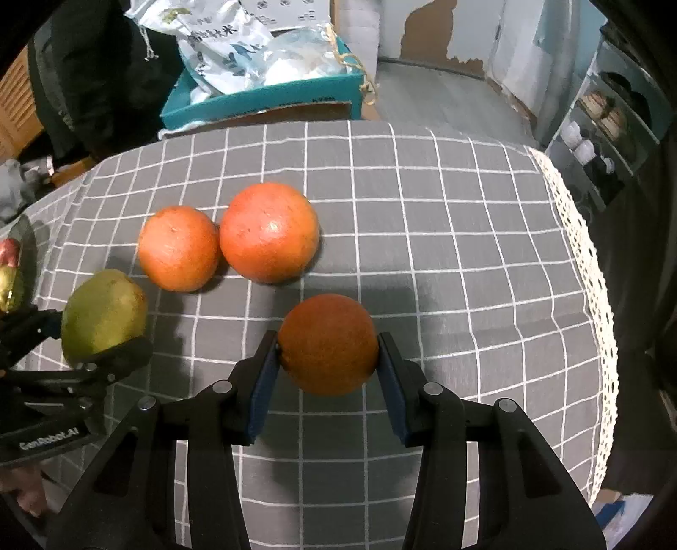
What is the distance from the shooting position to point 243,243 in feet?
0.482

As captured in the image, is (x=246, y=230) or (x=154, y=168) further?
(x=154, y=168)

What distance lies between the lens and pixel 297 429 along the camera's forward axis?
143 mm

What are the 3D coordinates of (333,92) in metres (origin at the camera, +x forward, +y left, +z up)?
(0.347, -0.009, 0.292)

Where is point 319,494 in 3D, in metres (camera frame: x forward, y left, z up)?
(0.119, 0.005, -0.137)

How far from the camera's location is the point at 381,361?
0.334 ft

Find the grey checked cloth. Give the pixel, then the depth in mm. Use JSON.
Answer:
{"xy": [423, 212], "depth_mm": 202}

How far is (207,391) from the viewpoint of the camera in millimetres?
71

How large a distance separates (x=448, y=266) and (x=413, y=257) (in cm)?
2.9

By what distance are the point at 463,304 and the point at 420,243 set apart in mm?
58

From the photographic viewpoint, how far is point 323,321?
0.102m

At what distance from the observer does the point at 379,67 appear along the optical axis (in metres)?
1.052

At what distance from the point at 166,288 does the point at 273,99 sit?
34.3 cm

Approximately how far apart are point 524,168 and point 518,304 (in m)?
0.146

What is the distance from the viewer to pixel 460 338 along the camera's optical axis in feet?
0.529

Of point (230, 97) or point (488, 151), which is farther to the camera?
point (230, 97)

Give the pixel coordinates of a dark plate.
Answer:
[26,237]

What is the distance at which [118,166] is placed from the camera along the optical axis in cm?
22.6

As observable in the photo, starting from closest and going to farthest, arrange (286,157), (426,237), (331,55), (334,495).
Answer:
(334,495), (426,237), (286,157), (331,55)
